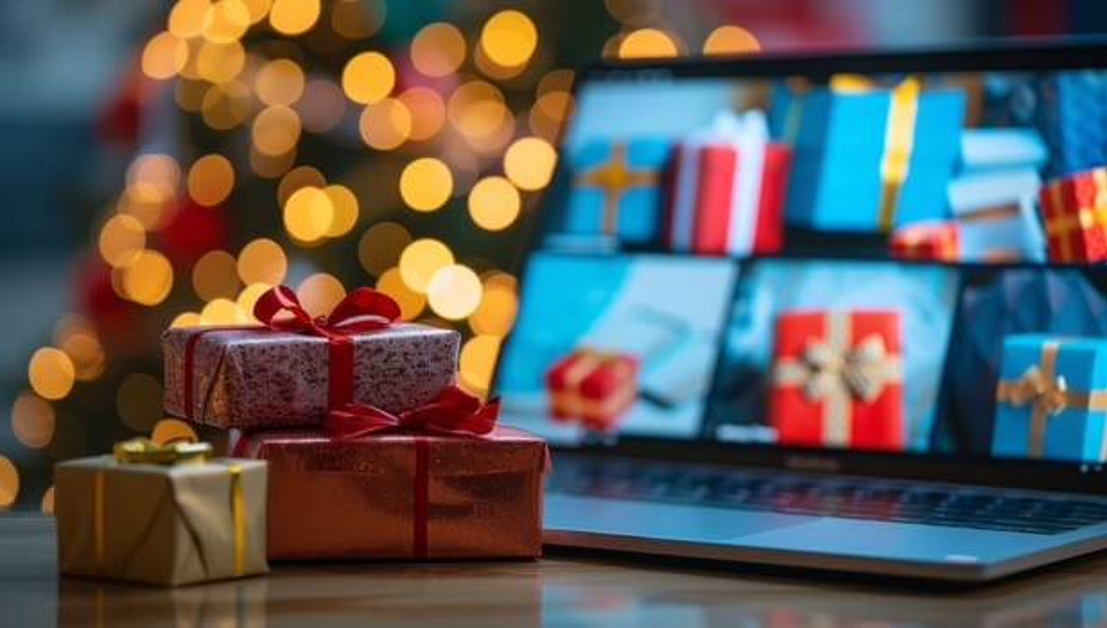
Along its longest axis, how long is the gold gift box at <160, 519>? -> 0.09m
